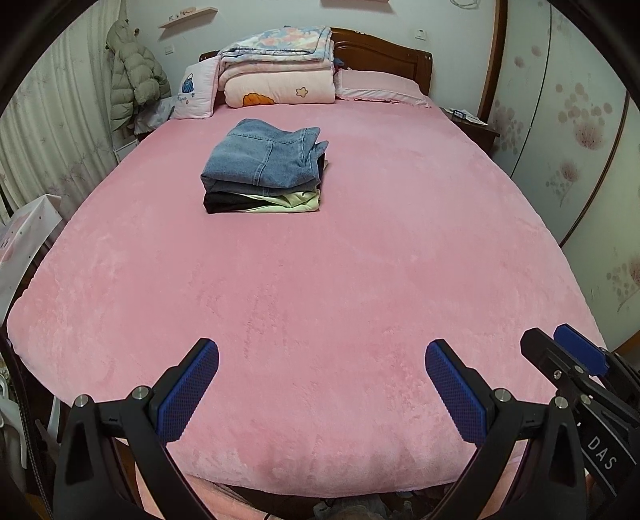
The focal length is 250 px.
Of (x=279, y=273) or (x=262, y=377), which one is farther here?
(x=279, y=273)

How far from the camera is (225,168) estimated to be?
491 mm

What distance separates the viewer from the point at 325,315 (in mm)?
413

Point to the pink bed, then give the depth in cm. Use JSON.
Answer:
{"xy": [340, 280], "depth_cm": 45.8}

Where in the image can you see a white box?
(24,236)

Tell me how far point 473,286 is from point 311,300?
1.117ft

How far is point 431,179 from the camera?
69.1 centimetres

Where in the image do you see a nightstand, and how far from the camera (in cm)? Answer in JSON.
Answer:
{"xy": [480, 135], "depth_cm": 130.9}

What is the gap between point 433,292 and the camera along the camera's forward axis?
44.3 centimetres

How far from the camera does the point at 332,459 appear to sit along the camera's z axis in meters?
0.269

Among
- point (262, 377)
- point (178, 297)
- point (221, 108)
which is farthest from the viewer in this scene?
point (221, 108)

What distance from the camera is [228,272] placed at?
46.5 cm

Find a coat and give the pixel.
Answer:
(134, 75)

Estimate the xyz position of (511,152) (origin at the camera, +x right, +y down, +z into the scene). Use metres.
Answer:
(1.430, -0.883, 1.236)

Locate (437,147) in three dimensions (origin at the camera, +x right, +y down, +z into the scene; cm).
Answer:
(49.9, -51.7, 84.9)

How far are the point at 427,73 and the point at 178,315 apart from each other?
2.055 meters

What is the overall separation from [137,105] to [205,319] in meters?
1.844

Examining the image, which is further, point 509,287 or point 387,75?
point 387,75

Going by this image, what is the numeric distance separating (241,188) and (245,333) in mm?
327

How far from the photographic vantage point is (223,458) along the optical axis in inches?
10.19

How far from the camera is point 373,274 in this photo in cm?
46.8
